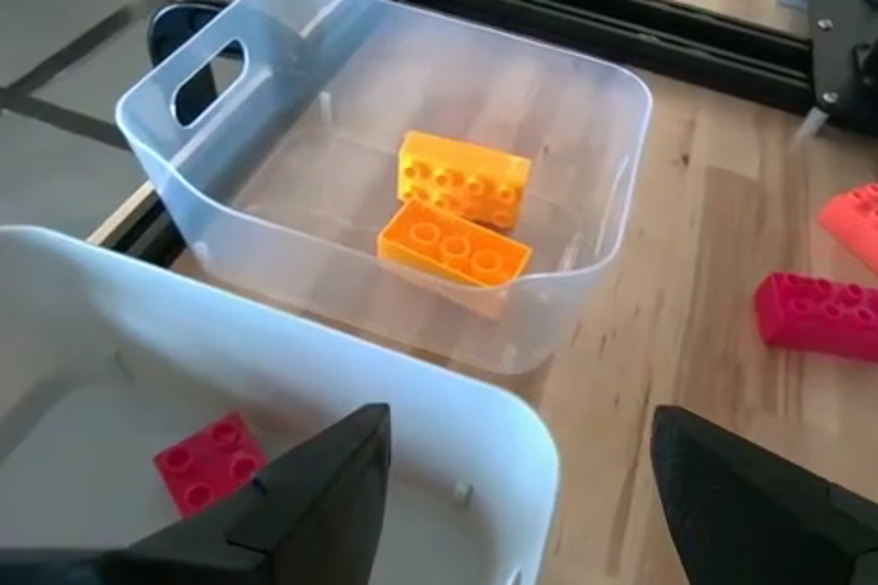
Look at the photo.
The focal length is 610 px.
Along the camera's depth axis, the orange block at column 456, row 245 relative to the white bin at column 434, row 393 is farther.
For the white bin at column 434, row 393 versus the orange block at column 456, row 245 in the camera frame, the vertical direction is down.
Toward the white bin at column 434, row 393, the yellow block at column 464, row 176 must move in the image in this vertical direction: down.
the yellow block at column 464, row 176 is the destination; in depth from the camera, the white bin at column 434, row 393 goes farther
